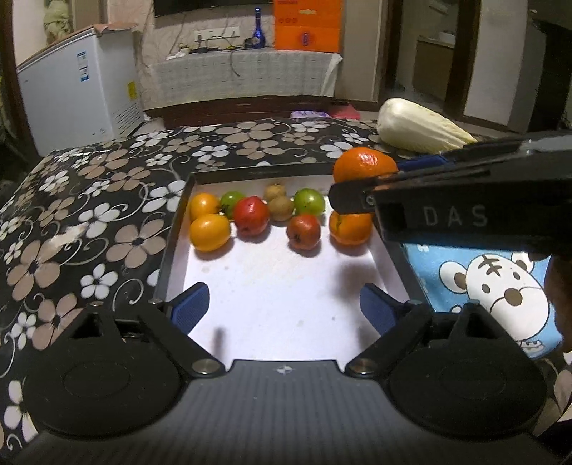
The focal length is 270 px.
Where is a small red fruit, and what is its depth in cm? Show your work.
Location: (302, 230)
Opposite edges: (303, 214), (303, 249)
Span in the image = 249 - 214 = 35 px
Real span ~ 3.1 cm
Depth = focal length * real span / span in the image = 270 * 3.1 / 35 = 23.9 cm
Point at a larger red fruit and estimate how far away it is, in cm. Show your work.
Location: (251, 214)
Opposite edges: (247, 198), (256, 235)
Span in the image = sqrt((256 - 247)**2 + (235 - 198)**2) = 38 px
Real span ~ 3.5 cm
Depth = focal length * real span / span in the image = 270 * 3.5 / 38 = 24.9 cm
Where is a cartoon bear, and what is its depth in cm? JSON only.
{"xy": [505, 286], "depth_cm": 19.5}
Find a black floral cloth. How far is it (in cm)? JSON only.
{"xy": [84, 226], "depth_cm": 26.6}
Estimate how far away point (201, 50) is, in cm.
158.6
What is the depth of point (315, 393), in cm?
5.1
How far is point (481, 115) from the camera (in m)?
2.11
